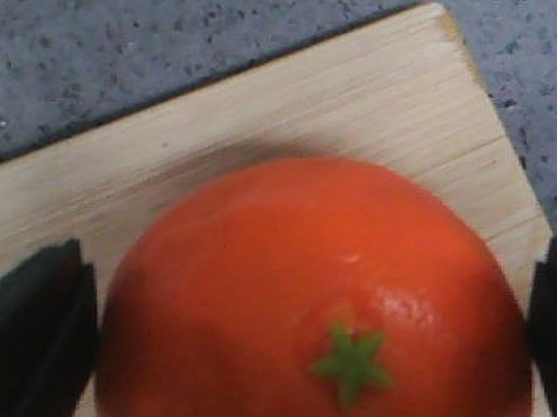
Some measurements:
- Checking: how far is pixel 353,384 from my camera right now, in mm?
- 99 mm
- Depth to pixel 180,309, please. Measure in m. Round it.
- 0.11 m
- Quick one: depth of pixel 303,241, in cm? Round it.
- 11 cm
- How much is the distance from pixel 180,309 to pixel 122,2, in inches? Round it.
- 4 in
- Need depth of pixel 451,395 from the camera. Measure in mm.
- 101 mm
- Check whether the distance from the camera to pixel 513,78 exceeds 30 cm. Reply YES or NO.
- NO
